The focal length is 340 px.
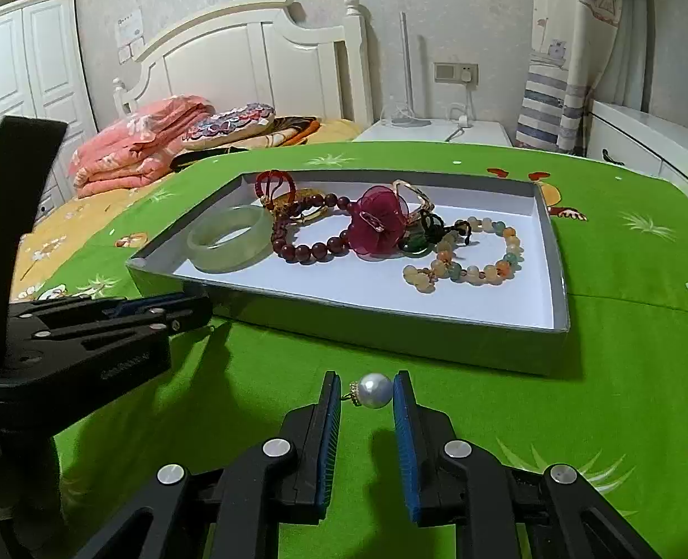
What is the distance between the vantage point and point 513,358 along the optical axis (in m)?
0.143

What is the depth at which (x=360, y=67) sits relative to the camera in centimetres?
119.2

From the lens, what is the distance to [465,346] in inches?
5.82

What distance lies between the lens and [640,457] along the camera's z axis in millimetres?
94

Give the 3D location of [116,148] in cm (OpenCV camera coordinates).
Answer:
(-99.2, -57.9, 118.4)

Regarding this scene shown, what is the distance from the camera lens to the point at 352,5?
1.034 metres

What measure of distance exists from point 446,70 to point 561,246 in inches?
48.36

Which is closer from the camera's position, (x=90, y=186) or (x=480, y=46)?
(x=480, y=46)

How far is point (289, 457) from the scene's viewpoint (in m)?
0.072

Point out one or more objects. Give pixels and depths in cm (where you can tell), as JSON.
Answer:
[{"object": "pale green bangle", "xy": [230, 241]}, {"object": "red fabric flower clip", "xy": [380, 227], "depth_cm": 22.7}, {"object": "green cloth", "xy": [643, 322], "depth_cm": 15.1}, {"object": "multicoloured bead bracelet", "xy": [481, 260]}, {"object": "dark red bead bracelet", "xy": [308, 244]}, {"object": "shallow grey tray", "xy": [562, 288], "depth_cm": 14.4}]

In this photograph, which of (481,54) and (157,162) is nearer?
(481,54)

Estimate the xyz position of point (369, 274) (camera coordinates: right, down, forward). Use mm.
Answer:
(16, -3, 223)

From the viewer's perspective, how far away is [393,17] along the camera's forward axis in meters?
1.049

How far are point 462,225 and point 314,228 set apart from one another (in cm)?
11.9

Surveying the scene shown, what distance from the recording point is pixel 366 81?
1.239 metres

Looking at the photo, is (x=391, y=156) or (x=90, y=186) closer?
(x=391, y=156)

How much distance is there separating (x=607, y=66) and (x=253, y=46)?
1.358 metres

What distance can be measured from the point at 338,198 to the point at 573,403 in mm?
235
